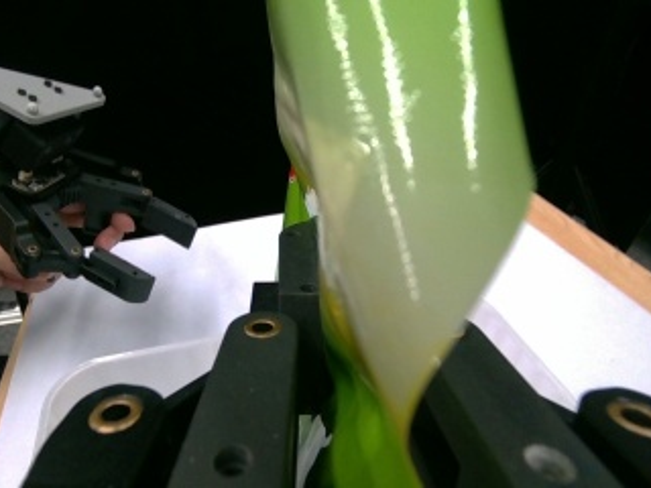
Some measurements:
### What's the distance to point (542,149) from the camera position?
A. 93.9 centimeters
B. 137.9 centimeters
B

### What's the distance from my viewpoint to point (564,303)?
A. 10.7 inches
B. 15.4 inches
B

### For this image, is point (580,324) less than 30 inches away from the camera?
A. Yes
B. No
A

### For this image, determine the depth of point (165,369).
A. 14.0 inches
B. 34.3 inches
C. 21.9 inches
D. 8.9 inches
D

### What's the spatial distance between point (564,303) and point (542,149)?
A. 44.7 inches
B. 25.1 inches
A

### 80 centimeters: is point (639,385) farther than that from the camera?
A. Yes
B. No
B

